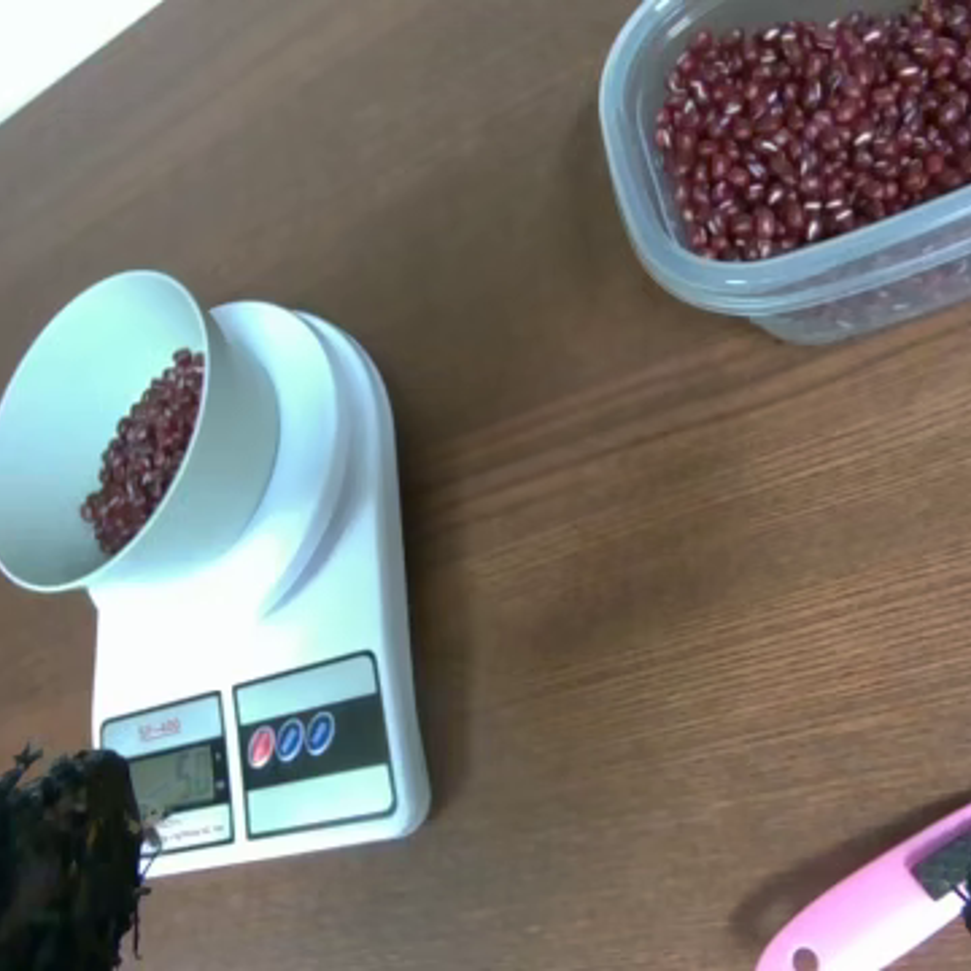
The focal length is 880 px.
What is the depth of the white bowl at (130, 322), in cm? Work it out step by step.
Actual span ≈ 11.8 cm
Opposite edges: (2, 571), (231, 342)
Apparent span = √((231 − 2)² + (571 − 342)²) = 324 px
Depth = focal length × actual span / apparent span = 880 × 11.8 / 324 = 32.0 cm
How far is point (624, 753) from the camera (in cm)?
27.6
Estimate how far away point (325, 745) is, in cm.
30.6
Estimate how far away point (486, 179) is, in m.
0.377
